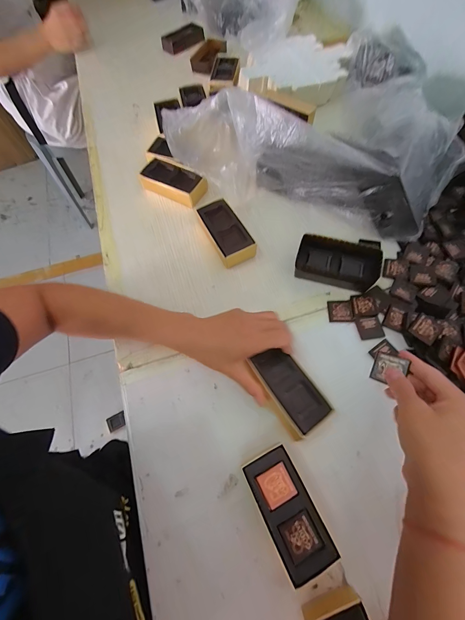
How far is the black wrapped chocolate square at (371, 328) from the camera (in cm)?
38.5
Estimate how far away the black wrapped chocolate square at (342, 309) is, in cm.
39.7
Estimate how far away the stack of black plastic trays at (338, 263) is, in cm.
40.1
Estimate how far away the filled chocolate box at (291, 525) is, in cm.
29.6
